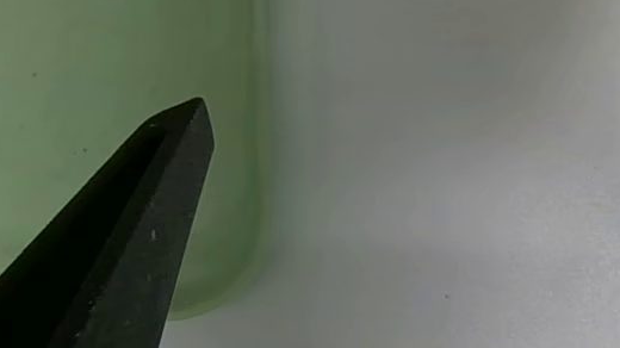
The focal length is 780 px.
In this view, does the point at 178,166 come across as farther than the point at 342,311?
No

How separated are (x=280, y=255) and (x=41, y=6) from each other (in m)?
0.103

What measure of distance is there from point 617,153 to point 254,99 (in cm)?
10.8

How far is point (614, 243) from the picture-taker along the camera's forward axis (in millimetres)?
220

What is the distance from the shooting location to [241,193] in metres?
0.242

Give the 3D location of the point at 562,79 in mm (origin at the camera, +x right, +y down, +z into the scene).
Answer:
(73, -28, 218)

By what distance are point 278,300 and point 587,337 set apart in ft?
0.312

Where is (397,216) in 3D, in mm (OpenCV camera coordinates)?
(27, 13, 233)

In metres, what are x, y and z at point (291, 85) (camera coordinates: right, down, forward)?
(-0.005, -0.026, 0.235)

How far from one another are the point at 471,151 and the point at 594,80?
4.1 cm

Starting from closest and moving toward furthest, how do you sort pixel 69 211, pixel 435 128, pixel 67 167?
1. pixel 69 211
2. pixel 435 128
3. pixel 67 167

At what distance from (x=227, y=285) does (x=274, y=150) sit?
4.4 cm

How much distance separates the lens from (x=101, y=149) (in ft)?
0.815

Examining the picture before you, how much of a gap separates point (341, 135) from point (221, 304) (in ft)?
0.212

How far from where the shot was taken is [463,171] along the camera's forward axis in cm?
22.7

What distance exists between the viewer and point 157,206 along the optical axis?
0.107 metres

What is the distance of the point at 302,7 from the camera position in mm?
232

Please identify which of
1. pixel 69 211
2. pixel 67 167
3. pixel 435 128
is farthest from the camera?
pixel 67 167

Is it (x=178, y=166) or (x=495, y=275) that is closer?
(x=178, y=166)

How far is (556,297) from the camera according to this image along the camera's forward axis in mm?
226

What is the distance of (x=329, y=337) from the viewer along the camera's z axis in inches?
9.54

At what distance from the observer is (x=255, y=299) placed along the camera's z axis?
0.245 metres
